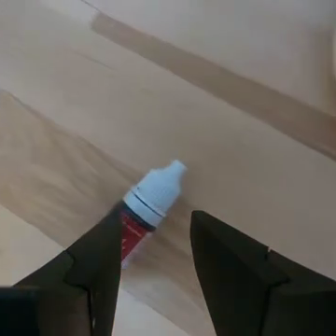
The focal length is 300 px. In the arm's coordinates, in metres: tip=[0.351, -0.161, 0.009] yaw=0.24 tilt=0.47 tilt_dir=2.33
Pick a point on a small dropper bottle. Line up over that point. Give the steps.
Small dropper bottle: pixel (146, 205)
Going straight down, the gripper lands at: (163, 220)
Gap right in the image ≈ -0.007 m
Gap up in the image ≈ 0.006 m
Image right, in the arm's axes = (cos(yaw), sin(yaw)) = (cos(0.24), sin(0.24)) = (0.971, 0.238)
Image up, in the arm's axes = (-sin(yaw), cos(yaw)) = (-0.238, 0.971)
Move = gap right × image right + gap up × image up = -0.007 × (0.971, 0.238) + 0.006 × (-0.238, 0.971) = (-0.008, 0.004) m
Target = tip + move = (0.351, -0.161) + (-0.008, 0.004) = (0.343, -0.157) m
Distance to move = √((-0.008)² + 0.004²) = 0.009 m
Lined up to begin with (within 0.02 m)? 0.009 < 0.02, so yes
